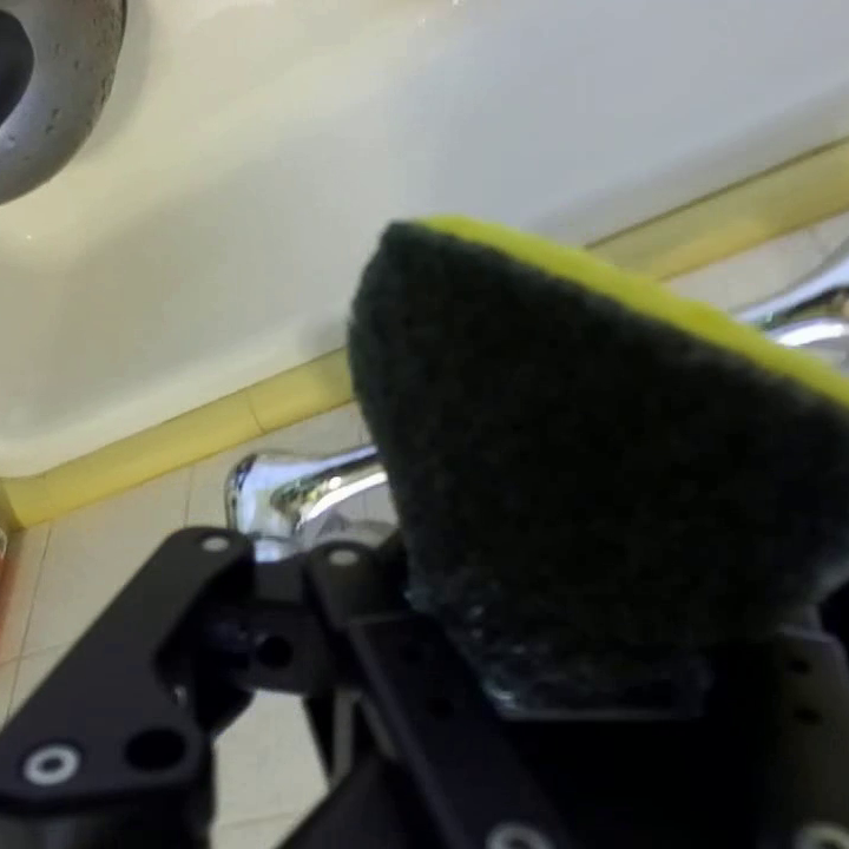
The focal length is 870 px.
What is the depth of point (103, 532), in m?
0.500
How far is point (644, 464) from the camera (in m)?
0.083
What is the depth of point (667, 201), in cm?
39.9
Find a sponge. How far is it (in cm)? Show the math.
Position in the image: (657, 479)
Opposite edges: (525, 710), (708, 307)
Size in pixels = √((708 - 525)² + (710 - 307)²) = 443 px
Real size ≈ 4.6 cm
Depth = focal length × real size / size in pixels = 870 × 4.6 / 443 = 9.0 cm
